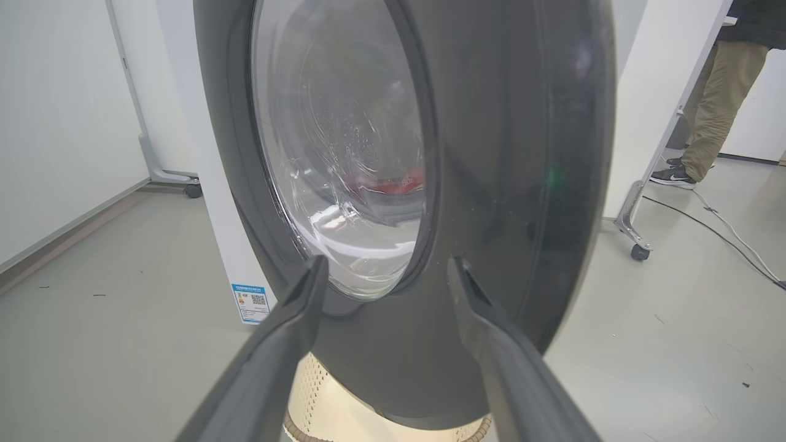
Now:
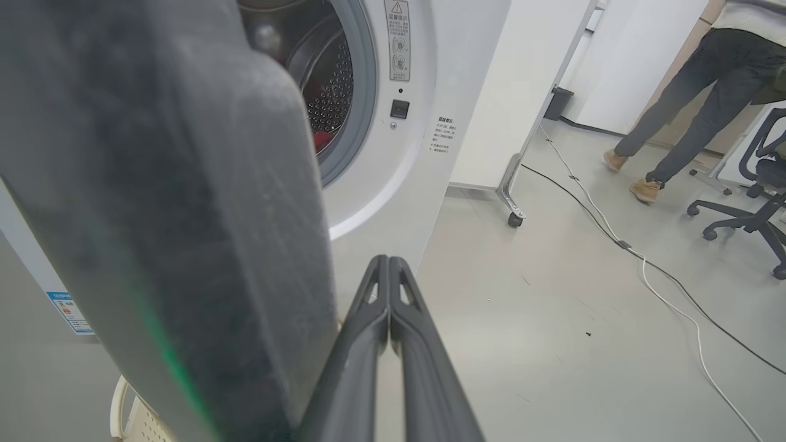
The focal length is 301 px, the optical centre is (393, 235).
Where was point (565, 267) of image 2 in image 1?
[709, 308]
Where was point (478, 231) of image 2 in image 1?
[595, 263]
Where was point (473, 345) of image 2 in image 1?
[599, 381]
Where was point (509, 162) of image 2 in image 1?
[630, 190]
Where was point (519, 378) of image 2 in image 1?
[658, 424]
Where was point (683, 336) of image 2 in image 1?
out of view
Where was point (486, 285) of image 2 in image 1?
[609, 320]
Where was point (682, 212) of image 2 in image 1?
out of view
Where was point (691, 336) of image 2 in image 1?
out of view
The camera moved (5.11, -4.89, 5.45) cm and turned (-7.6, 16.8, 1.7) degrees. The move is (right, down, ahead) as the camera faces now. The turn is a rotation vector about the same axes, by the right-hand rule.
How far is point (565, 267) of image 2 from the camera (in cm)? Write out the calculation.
In image 1: (709, 308)
Lens distortion: too large to triangulate
Depth by eye: about 100.6 cm
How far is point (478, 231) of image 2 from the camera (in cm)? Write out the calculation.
In image 1: (595, 263)
Lens distortion: small
Without the rotation = (595, 263) rotated by (7.6, -16.8, -1.7) degrees = (485, 218)
Parallax in y = 218 - 231 = -13 px
Pixels from centre = 218 - 235 = -17 px
Depth = (focal length * move down - pixels from centre * move ahead) / parallax = (301 * (-4.89) - (-17) * 5.45) / (-13) = (-1471.89 - (-92.65)) / (-13) = -1379.24 / (-13) = 106.1 cm
